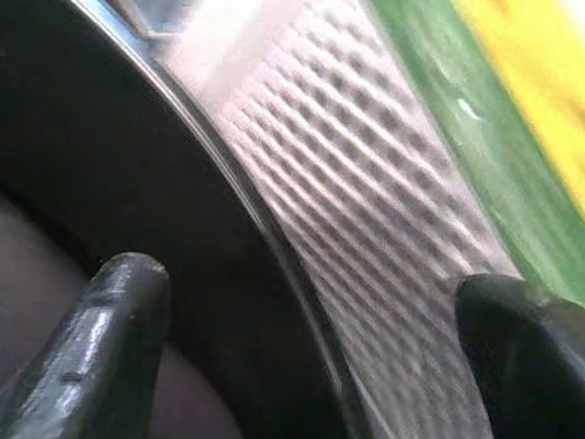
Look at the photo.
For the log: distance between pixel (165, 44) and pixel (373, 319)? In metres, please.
approx 0.104 metres

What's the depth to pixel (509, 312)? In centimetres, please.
Its depth is about 8.4 centimetres.

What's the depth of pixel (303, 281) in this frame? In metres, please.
Around 0.157 metres.

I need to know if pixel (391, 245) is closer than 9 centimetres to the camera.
No

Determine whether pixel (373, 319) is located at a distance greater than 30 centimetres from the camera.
No

